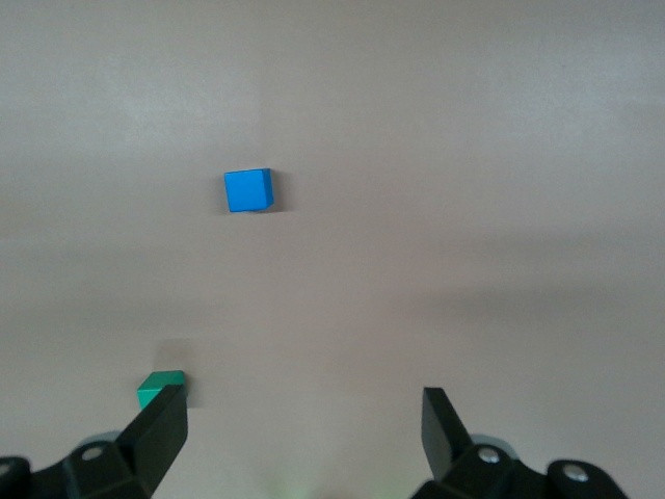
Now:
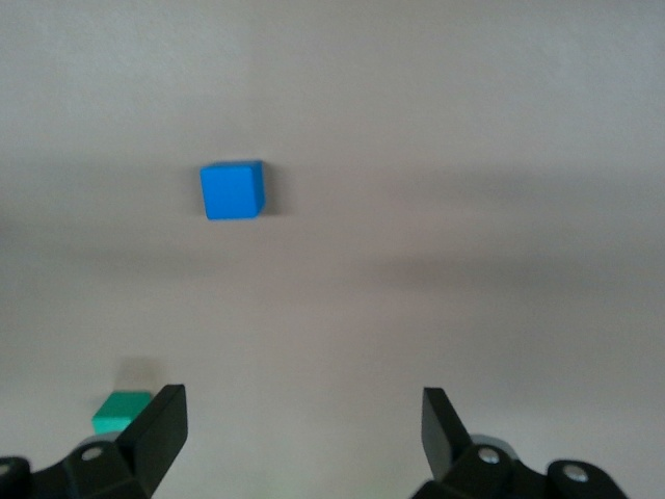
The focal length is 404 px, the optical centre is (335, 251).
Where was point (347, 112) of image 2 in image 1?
[333, 127]
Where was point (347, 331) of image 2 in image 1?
[345, 306]
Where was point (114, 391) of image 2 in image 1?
[153, 371]
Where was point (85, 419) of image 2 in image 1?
[129, 396]
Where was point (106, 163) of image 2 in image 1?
[152, 177]
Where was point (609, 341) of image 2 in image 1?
[569, 305]
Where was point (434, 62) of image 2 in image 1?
[395, 86]
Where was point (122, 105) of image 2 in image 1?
[165, 132]
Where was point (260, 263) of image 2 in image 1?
[271, 251]
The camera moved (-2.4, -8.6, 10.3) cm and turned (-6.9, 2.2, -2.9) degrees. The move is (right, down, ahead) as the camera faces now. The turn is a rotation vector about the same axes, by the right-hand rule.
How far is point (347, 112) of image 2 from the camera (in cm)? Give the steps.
In image 1: (333, 127)
Lens distortion: small
Without the rotation = (333, 127) rotated by (6.9, -2.2, 2.9) degrees = (325, 71)
Parallax in y = 71 - 112 = -41 px
Pixels from centre = 71 - 251 = -180 px
Depth = (focal length * move down - pixels from centre * move ahead) / parallax = (404 * (-8.6) - (-180) * 10.3) / (-41) = (-3474.4 - (-1854)) / (-41) = -1620.4 / (-41) = 39.5 cm
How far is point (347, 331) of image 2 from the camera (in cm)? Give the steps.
In image 1: (345, 306)
Lens distortion: small
Without the rotation = (345, 306) rotated by (6.9, -2.2, 2.9) degrees = (328, 257)
Parallax in y = 257 - 331 = -74 px
Pixels from centre = 257 - 251 = 6 px
Depth = (focal length * move down - pixels from centre * move ahead) / parallax = (404 * (-8.6) - 6 * 10.3) / (-74) = (-3474.4 - 61.8) / (-74) = -3536.2 / (-74) = 47.8 cm
